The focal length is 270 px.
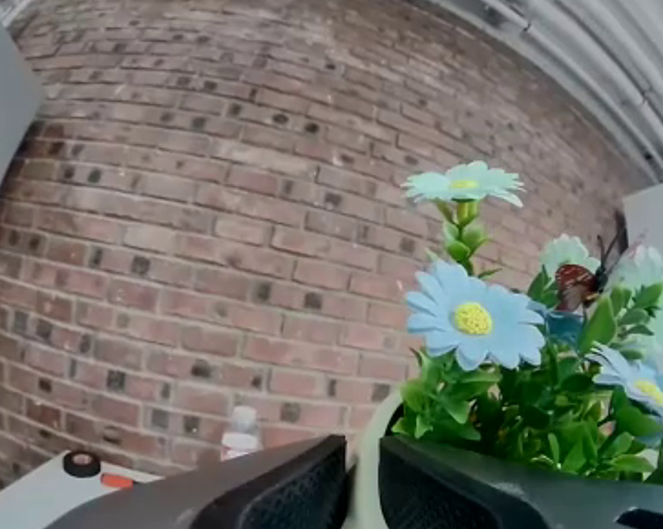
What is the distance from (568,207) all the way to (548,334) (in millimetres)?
1110

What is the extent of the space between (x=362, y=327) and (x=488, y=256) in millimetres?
418

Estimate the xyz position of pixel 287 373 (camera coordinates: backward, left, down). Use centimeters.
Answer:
(-52.8, 9.1, 21.7)

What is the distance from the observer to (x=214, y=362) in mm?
502

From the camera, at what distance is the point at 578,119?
1039 mm

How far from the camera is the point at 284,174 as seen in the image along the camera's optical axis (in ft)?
2.027

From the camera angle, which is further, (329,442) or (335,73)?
(335,73)

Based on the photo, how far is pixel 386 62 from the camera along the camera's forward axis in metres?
0.771

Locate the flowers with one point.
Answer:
(550, 369)

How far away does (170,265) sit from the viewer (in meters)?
0.524

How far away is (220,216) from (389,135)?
47.3 cm

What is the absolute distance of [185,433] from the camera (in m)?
0.455

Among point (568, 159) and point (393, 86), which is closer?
point (393, 86)

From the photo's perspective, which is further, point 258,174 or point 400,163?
point 400,163

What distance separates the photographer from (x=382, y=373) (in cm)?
56.8

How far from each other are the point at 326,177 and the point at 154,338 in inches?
19.71

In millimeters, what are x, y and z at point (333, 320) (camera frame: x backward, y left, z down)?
(-572, -3, 117)

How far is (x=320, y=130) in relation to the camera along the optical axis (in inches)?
26.09
